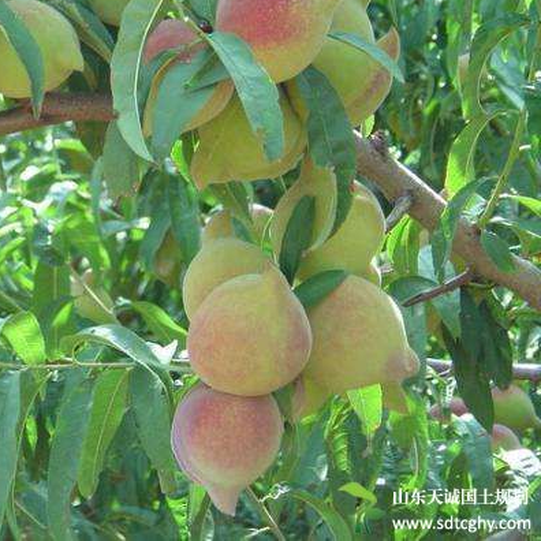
How distant is the fruit on branch near (x=351, y=60) from the green leaf near (x=133, y=63)?
1. 94 mm
2. 138 mm
2. 138 mm
Tell me how far into the scene the fruit on branch near (x=351, y=60) sits, measured from the camera.
1. 1144 mm
2. 1703 mm
1. 1144 mm
Please compute the straight-line distance between the peach near (x=354, y=344) and the red blushed peach near (x=279, y=17).
1. 55 mm
2. 101 mm
3. 184 mm
3. 184 mm
Can you tell how far the red blushed peach near (x=279, y=17) is from the camera?
1. 1853 mm
2. 1083 mm
2. 1083 mm
What is the depth value of the green leaf near (x=133, y=63)?
1. 282 mm
2. 550 mm
3. 1072 mm
4. 2090 mm
3. 1072 mm
What's the distance from my viewpoint to the peach near (x=354, y=344)?
1. 1824 mm
2. 4646 mm
3. 1142 mm
4. 2911 mm
3. 1142 mm
What's the camera depth reading for point (x=323, y=140)?
1. 1111 mm
2. 651 mm
1. 1111 mm
How far from point (x=323, y=140) is point (x=347, y=246)?
1. 13 mm
2. 51 mm
3. 101 mm
4. 26 mm
3. 101 mm
